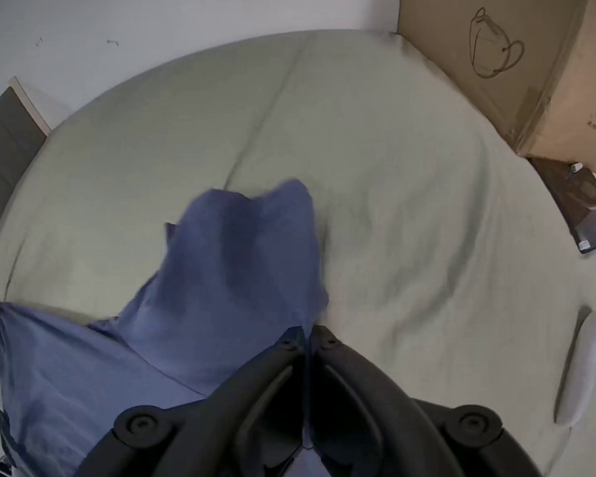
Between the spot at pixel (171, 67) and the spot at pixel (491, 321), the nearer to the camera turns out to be the spot at pixel (491, 321).
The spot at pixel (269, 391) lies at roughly 6 cm from the camera.
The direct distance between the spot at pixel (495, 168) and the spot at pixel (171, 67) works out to 79 cm.
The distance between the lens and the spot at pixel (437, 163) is 22 cm.
